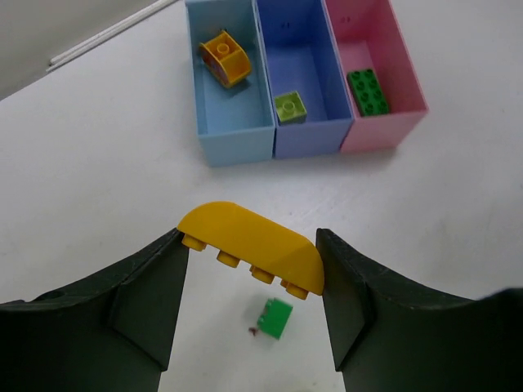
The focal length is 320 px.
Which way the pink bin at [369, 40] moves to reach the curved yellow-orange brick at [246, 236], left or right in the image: left.
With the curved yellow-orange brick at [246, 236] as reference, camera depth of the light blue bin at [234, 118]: farther.
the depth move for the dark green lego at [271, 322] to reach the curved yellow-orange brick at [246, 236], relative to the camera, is closer
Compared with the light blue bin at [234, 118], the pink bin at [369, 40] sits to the right in the photo.
